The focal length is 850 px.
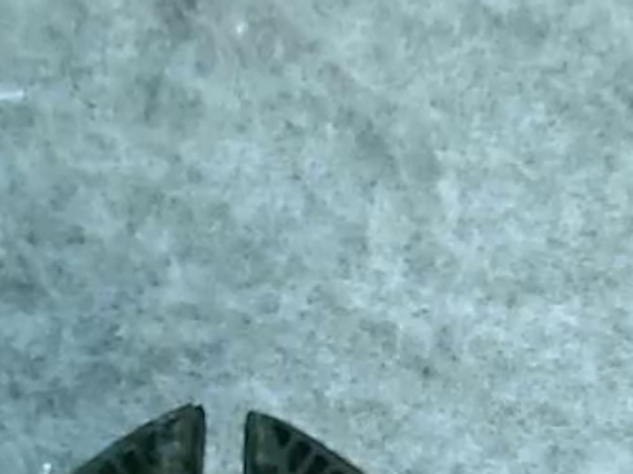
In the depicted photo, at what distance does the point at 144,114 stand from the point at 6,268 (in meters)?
0.03

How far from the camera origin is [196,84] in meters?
0.13

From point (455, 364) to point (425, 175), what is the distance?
31mm

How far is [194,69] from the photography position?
134 millimetres

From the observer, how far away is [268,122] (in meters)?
0.14

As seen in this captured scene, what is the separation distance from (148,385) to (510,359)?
0.190 feet

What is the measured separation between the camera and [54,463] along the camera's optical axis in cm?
12.2

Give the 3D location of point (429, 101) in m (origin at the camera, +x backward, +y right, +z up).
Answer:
(-0.141, 0.018, 0.022)

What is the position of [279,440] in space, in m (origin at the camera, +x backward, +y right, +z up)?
(-0.113, -0.005, -0.027)

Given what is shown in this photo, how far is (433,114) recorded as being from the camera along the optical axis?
14.1 centimetres

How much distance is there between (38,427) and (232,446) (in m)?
0.03

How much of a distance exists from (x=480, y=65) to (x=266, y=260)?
4.8 centimetres

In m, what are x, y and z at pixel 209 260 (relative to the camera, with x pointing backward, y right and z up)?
(-0.130, -0.016, -0.004)

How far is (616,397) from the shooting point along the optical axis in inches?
5.56

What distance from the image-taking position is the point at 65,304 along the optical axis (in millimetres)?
125

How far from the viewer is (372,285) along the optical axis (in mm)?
135

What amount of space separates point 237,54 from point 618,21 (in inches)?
2.58

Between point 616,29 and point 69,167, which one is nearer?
point 69,167

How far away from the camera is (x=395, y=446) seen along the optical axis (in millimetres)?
133
